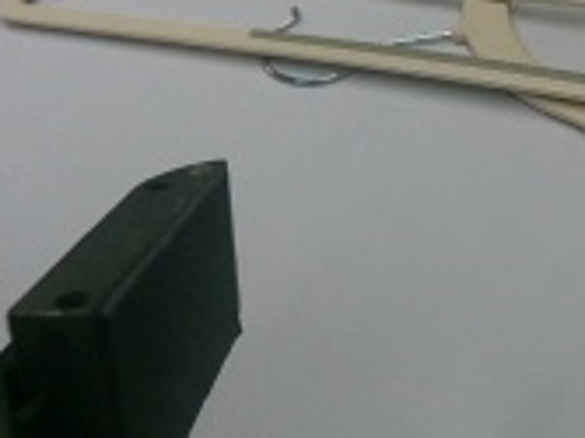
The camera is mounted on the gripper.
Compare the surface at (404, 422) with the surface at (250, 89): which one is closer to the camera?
The surface at (404, 422)
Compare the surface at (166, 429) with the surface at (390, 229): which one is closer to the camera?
The surface at (166, 429)
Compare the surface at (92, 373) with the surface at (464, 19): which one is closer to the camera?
The surface at (92, 373)
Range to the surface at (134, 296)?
3.1 inches
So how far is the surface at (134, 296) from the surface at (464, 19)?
9.9 inches
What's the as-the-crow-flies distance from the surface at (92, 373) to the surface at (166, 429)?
0.6 inches
